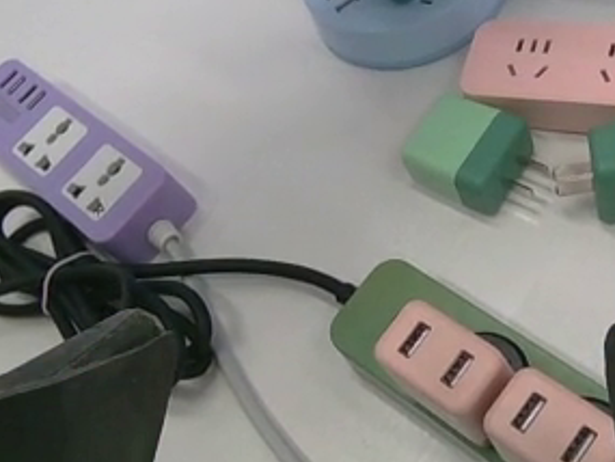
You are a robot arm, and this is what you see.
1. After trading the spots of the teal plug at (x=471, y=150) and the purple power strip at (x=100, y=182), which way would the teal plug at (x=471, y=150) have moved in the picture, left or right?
Left.
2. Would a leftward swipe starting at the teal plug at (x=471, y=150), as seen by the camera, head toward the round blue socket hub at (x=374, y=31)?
Yes.
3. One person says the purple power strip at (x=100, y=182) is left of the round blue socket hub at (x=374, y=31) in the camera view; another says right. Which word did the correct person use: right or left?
Left.
